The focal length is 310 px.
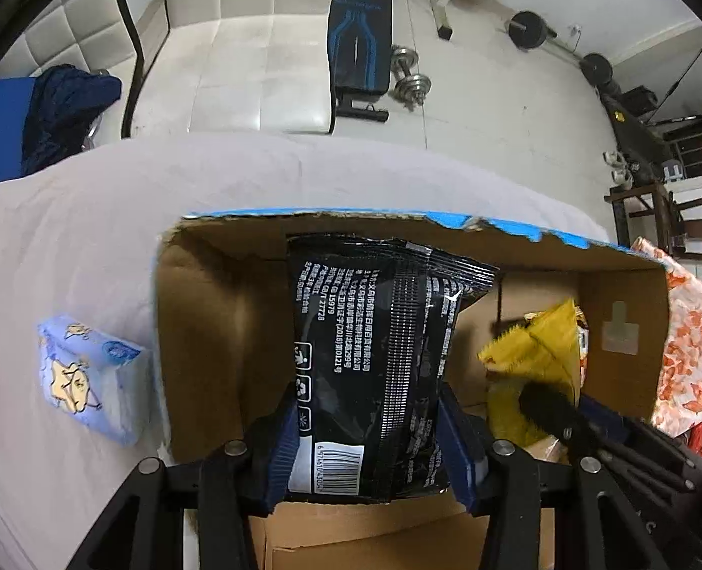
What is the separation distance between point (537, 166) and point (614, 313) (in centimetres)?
131.8

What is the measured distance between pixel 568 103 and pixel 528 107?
515mm

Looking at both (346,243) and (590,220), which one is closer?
(346,243)

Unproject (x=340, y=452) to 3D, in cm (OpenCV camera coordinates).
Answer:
(-0.4, 6.1, 10.1)

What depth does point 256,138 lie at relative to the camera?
202mm

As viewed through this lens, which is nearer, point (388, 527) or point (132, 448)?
point (132, 448)

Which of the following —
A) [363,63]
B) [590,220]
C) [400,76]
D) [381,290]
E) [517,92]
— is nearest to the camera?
[381,290]

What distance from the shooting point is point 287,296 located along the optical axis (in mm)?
194

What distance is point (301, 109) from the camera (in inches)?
20.36

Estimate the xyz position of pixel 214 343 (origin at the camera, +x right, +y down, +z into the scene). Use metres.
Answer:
(-0.069, 0.028, 0.140)

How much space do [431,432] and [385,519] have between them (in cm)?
18.1

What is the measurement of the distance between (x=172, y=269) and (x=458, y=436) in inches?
4.17

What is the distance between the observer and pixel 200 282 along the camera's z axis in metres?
0.122

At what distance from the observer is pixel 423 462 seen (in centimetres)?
10.3

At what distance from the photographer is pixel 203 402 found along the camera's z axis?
11.6 centimetres

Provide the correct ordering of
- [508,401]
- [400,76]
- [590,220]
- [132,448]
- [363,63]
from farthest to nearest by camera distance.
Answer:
[400,76], [363,63], [590,220], [132,448], [508,401]

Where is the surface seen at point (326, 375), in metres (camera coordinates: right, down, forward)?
(-0.008, 0.030, 0.099)

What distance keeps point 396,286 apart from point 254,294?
0.118m

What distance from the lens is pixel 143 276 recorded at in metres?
0.177

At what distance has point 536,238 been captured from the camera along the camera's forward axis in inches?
4.07

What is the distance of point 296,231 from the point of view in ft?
0.353

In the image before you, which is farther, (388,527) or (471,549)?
(388,527)

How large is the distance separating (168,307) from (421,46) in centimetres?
156.0
